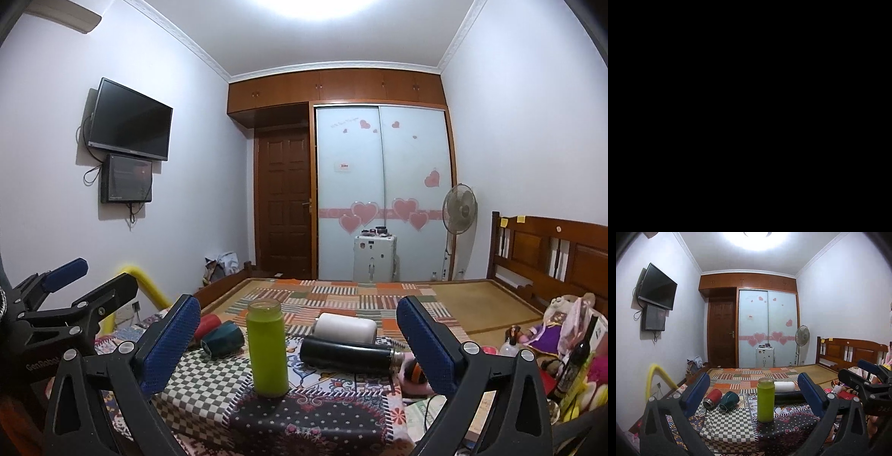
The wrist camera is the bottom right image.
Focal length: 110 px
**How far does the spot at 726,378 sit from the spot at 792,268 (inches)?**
About 105.7 in.

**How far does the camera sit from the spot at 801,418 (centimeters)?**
That's 31.2 cm.

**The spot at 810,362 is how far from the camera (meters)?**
Around 2.025 m.

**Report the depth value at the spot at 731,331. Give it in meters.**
Looks like 2.963 m.

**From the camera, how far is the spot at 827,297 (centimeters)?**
Somewhere near 137.0 cm.

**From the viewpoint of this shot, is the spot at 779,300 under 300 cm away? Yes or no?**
yes

